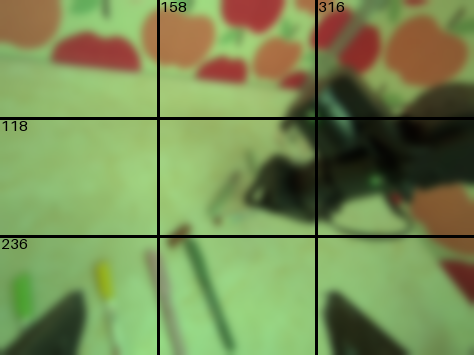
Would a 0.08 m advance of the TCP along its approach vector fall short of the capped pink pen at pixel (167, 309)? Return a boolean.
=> true
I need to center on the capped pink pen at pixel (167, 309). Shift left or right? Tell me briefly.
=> Left, as far as I can tell.
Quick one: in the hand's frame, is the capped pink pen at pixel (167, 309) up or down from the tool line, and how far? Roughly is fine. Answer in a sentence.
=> Go 0.19 m down.
